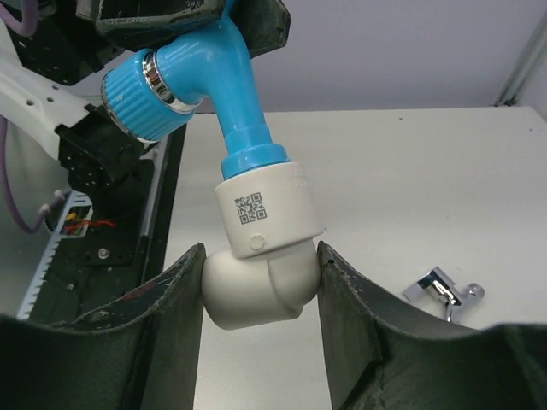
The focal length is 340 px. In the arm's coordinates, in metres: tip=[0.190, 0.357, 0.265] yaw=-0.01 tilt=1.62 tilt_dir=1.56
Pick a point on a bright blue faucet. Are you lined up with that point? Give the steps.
Bright blue faucet: at (152, 93)
Spot straight below the gripper: (265, 253)
Error right in the picture: about -0.052 m
Error up in the picture: about 0.050 m
Picture right, in the arm's axes = (cos(yaw), sin(yaw)) = (cos(-0.01), sin(-0.01)) = (1.000, -0.010)
Picture up, in the arm's axes = (-sin(yaw), cos(yaw)) = (0.010, 1.000)
Move = error right * picture right + error up * picture up = -0.052 * (1.000, -0.010) + 0.050 * (0.010, 1.000) = (-0.051, 0.051) m
New position = tip + move = (0.190, 0.357) + (-0.051, 0.051) = (0.139, 0.408) m
Distance to move = sqrt((-0.051)^2 + 0.051^2) = 0.072 m
Lined up (within 0.02 m)? 0.072 >= 0.02, so no
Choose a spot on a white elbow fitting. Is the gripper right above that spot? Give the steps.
White elbow fitting: at (259, 282)
Spot straight below the gripper: (265, 253)
Error right in the picture: about -0.002 m
Error up in the picture: about -0.026 m
Picture right, in the arm's axes = (cos(yaw), sin(yaw)) = (cos(-0.01), sin(-0.01)) = (1.000, -0.010)
Picture up, in the arm's axes = (-sin(yaw), cos(yaw)) = (0.010, 1.000)
Move = error right * picture right + error up * picture up = -0.002 * (1.000, -0.010) + (-0.026) * (0.010, 1.000) = (-0.002, -0.026) m
New position = tip + move = (0.190, 0.357) + (-0.002, -0.026) = (0.188, 0.331) m
Distance to move = sqrt((-0.002)^2 + (-0.026)^2) = 0.026 m
Lined up (within 0.02 m)? 0.026 >= 0.02, so no
